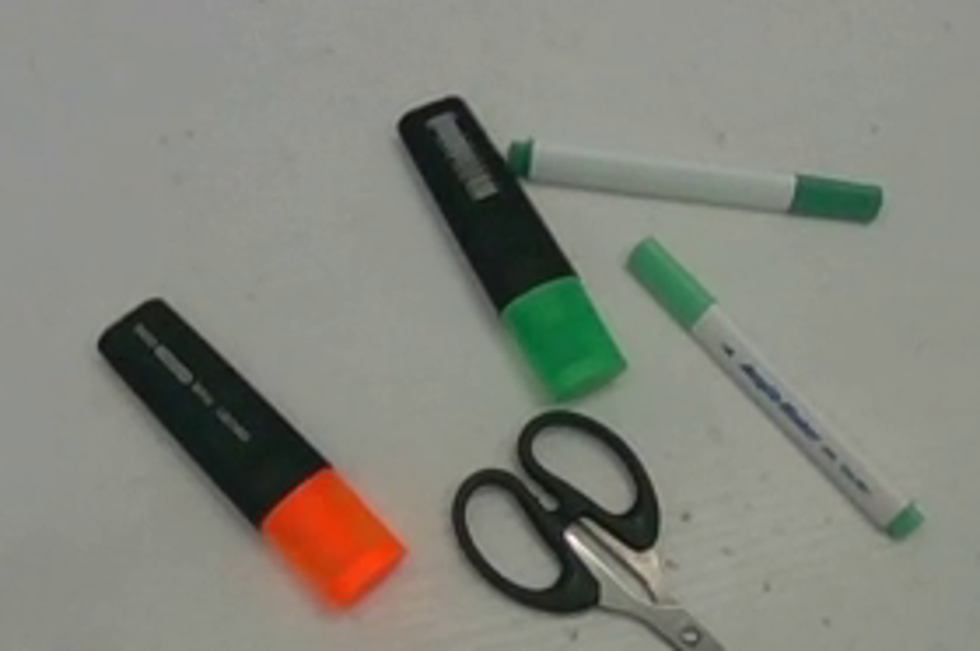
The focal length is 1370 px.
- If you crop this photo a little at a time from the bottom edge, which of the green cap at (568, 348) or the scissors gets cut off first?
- the scissors
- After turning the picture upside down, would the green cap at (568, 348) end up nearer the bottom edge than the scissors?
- yes
